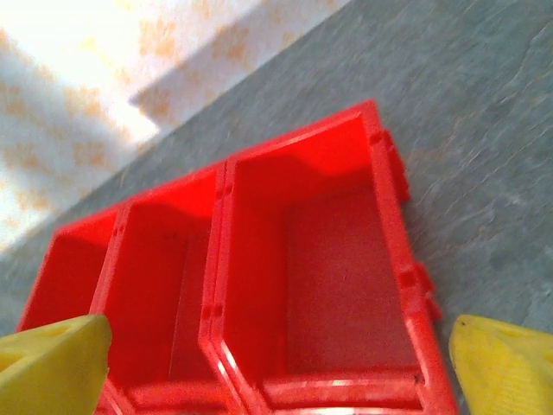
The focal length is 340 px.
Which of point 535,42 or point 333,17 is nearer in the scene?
point 535,42

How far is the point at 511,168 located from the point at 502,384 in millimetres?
204

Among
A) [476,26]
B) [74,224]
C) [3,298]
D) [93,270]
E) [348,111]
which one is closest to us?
[348,111]

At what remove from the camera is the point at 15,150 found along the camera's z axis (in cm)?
50.0

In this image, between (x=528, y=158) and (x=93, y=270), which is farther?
(x=93, y=270)

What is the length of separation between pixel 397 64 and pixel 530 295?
0.238 m

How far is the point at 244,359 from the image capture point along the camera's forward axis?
20.6 centimetres

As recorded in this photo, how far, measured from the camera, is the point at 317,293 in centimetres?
26.0

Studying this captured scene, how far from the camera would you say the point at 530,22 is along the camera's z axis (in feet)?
0.912

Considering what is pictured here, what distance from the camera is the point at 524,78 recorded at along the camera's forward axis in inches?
10.14

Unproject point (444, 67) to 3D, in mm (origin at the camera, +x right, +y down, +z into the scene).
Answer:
(148, -123, 301)

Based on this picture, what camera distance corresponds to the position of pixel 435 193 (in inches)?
9.92

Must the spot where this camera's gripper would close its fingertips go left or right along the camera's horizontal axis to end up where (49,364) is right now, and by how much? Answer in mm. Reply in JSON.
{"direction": "left", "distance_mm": 48}

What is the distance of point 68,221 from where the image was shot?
0.544 meters

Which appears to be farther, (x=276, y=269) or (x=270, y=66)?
(x=270, y=66)

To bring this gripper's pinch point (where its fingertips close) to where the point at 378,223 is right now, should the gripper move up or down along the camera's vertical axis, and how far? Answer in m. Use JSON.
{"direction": "up", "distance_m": 0.021}

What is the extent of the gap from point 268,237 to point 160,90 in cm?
33.2

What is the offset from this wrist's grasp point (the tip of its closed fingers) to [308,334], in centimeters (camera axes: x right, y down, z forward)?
(2.0, 6.1, 15.7)

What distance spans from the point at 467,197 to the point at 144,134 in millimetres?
467

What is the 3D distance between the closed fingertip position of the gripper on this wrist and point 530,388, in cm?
5.6

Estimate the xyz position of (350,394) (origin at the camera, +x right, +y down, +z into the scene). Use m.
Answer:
(0.038, 0.103, 0.182)

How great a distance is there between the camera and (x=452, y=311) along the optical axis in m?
0.211

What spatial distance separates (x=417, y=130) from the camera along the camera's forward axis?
0.935 ft

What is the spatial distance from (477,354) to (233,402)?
0.172 metres

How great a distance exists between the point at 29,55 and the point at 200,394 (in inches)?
17.61

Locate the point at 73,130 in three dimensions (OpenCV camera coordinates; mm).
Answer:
(-309, -110, 500)

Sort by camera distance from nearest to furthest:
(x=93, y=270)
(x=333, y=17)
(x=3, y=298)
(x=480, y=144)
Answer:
(x=480, y=144) < (x=93, y=270) < (x=333, y=17) < (x=3, y=298)
